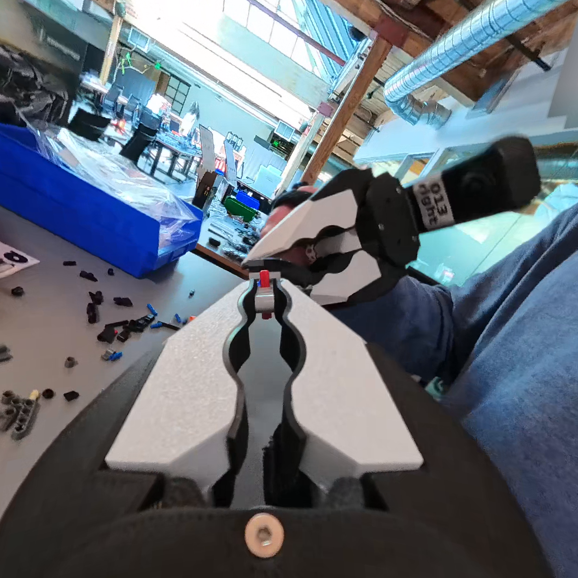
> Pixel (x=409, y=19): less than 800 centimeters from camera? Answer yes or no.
Yes.
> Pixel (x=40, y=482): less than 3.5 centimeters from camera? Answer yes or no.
No.
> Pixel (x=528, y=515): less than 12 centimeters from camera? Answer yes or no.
No.
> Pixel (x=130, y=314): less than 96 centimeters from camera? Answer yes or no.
Yes.
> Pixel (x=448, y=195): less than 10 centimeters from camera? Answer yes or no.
No.
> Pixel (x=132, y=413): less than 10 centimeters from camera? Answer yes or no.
Yes.
